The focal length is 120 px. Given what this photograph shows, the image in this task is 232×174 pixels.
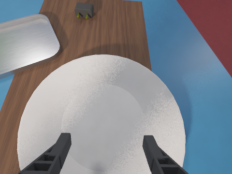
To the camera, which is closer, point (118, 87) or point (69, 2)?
point (118, 87)

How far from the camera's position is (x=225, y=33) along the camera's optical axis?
126.4 cm

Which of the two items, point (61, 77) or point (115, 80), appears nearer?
point (61, 77)

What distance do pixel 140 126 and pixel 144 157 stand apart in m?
0.040

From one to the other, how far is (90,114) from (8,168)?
124 mm

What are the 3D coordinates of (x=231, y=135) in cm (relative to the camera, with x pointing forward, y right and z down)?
(19.7, 17.8, 7.6)

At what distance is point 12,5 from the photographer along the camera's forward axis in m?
0.269

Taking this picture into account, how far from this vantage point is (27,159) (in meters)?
0.136

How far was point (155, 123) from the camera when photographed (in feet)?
0.599

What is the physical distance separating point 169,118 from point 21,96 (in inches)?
9.20

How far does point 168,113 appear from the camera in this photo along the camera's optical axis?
182mm

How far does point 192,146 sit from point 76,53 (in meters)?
0.248

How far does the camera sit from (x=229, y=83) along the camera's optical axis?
0.238 metres

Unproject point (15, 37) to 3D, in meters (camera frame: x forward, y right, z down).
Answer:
(0.228, -0.204, -0.100)

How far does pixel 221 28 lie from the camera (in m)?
1.289

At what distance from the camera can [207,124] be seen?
201mm
